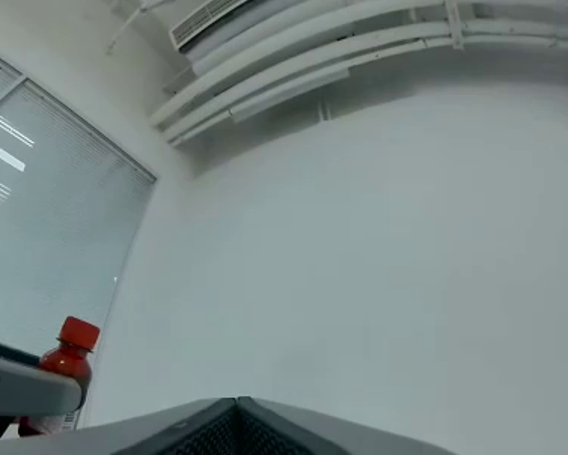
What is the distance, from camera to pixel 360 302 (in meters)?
0.76

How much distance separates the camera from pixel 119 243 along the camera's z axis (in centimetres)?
113.8

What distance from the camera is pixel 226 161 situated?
5.638 feet

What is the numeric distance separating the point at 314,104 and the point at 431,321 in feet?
5.22

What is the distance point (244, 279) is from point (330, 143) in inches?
35.39

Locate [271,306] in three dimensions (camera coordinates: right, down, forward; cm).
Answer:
(-4.3, 31.1, 86.3)

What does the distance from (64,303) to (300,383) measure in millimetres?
1178

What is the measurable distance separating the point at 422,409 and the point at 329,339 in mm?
365

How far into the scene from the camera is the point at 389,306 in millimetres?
711

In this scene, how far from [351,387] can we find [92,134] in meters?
1.87

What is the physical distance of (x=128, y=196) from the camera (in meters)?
1.28

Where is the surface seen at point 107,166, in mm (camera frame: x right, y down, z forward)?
(-1069, -443, 1195)

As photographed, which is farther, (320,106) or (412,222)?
(320,106)

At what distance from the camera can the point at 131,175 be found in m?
1.34

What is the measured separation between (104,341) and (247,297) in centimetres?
91.3

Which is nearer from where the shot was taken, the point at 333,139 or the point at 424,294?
the point at 424,294

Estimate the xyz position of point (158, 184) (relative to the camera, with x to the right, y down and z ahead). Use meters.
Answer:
(-0.866, -0.339, 1.493)

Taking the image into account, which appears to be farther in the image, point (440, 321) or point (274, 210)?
point (274, 210)

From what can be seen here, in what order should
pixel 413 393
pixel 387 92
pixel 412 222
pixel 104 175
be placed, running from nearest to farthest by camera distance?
pixel 413 393
pixel 412 222
pixel 104 175
pixel 387 92

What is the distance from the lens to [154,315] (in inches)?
40.68

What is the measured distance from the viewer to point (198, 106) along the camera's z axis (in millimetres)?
1611

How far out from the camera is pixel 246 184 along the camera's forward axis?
4.696 feet

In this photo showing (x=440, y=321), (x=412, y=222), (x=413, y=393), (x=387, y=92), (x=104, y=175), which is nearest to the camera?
(x=413, y=393)
